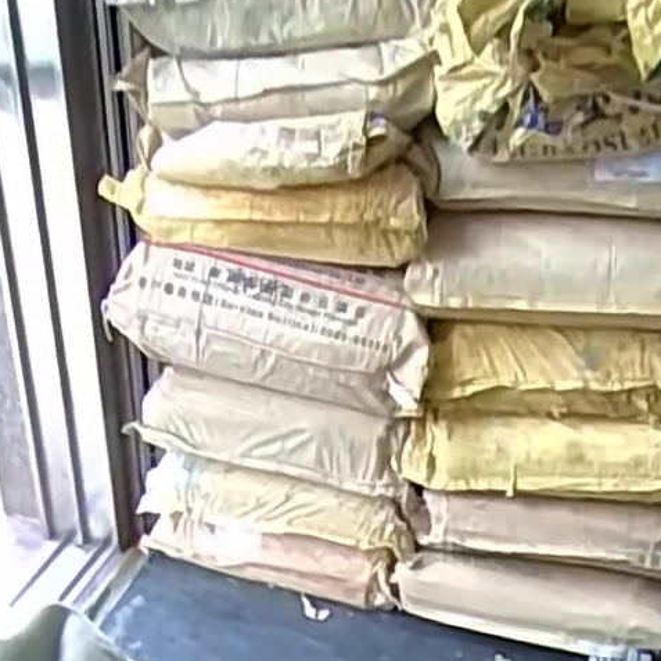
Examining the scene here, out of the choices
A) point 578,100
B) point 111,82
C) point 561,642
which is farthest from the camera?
point 561,642

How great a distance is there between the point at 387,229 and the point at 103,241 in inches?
16.35

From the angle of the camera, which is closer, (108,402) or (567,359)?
(567,359)

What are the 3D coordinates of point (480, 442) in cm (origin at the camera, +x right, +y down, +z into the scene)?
(20.4, 15.3, 134.9)

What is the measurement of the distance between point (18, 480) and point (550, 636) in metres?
0.876

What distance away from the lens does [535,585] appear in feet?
4.608

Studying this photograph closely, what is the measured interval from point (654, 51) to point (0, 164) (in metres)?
0.851

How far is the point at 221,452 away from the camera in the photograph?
4.805 feet

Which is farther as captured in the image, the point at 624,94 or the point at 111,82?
the point at 111,82

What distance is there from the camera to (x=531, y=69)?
106.2 cm

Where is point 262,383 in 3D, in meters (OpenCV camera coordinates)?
(-0.097, 0.075, 1.414)

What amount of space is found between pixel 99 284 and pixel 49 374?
18.3 centimetres

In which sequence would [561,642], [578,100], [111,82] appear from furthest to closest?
[561,642] > [111,82] > [578,100]

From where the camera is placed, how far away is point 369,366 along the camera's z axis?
133.7cm

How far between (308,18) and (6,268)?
0.584 metres

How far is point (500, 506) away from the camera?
1.377 m

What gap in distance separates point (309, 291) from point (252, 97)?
0.261m

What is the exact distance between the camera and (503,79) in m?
1.096

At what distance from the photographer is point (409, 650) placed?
1.430m

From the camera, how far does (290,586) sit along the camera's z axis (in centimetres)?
153.9

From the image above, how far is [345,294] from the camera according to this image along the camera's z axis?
133.0 centimetres

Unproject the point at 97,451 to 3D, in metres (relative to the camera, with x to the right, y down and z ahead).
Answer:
(-0.361, 0.187, 1.536)
